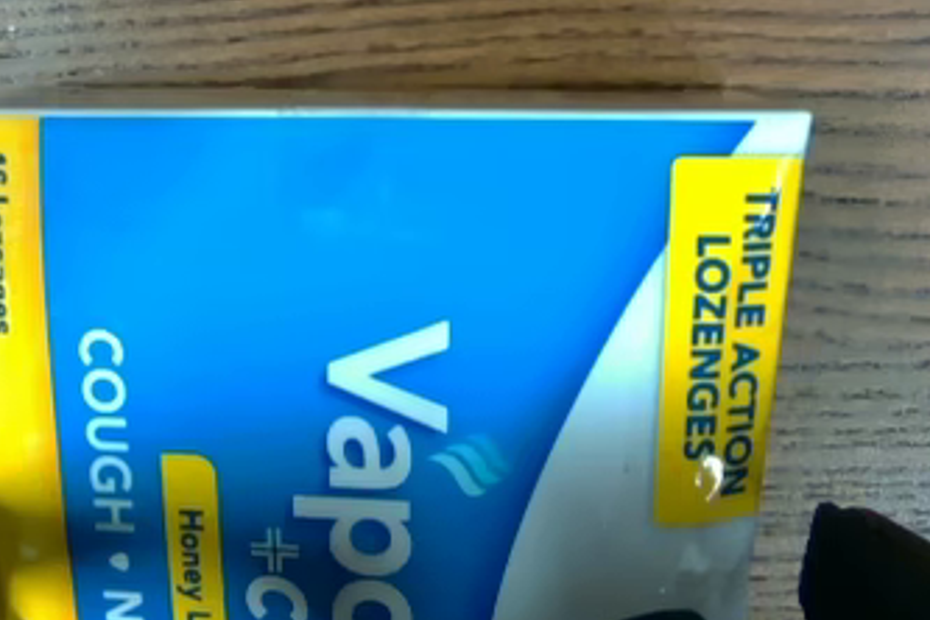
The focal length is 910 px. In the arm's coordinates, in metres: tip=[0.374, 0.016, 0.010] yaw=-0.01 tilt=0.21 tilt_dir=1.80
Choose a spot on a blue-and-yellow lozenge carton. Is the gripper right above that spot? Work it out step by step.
Blue-and-yellow lozenge carton: at (361, 409)
Going straight down, the gripper lands at: (409, 544)
Gap right in the picture ≈ -0.004 m
Gap up in the picture ≈ 0.019 m
Picture right, in the arm's axes = (cos(yaw), sin(yaw)) = (cos(-0.01), sin(-0.01)) = (1.000, -0.010)
Picture up, in the arm's axes = (-sin(yaw), cos(yaw)) = (0.010, 1.000)
Move = gap right × picture right + gap up × picture up = -0.004 × (1.000, -0.010) + 0.019 × (0.010, 1.000) = (-0.004, 0.019) m
Target = tip + move = (0.374, 0.016) + (-0.004, 0.019) = (0.370, 0.035) m
Distance to move = √((-0.004)² + 0.019²) = 0.019 m
Lined up (within 0.02 m)? 0.019 < 0.02, so yes
